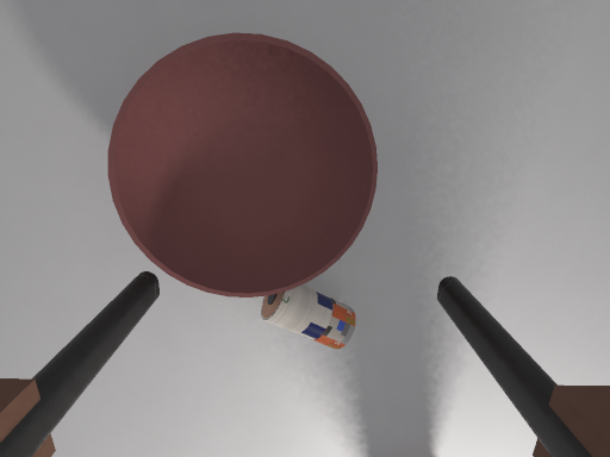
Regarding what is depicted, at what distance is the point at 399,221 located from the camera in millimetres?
252

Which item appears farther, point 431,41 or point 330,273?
point 330,273

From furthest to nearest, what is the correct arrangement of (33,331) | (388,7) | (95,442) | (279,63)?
1. (95,442)
2. (33,331)
3. (388,7)
4. (279,63)

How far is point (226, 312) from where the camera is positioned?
247mm

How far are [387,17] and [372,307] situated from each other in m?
0.205

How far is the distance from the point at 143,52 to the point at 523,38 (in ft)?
0.781

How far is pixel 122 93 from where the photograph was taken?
0.606 feet

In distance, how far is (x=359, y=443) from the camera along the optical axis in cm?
33.0

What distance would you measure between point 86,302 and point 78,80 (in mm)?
137

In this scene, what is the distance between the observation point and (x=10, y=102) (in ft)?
0.575

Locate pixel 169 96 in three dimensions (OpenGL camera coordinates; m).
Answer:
(-0.069, 0.067, -0.171)

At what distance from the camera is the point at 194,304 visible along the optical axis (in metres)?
0.239

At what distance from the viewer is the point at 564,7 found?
222 mm

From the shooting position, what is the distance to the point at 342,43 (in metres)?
0.200

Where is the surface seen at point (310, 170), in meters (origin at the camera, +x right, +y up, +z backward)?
(0.003, 0.037, -0.218)

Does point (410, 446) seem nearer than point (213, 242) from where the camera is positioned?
No

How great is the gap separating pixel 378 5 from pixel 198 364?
273 millimetres
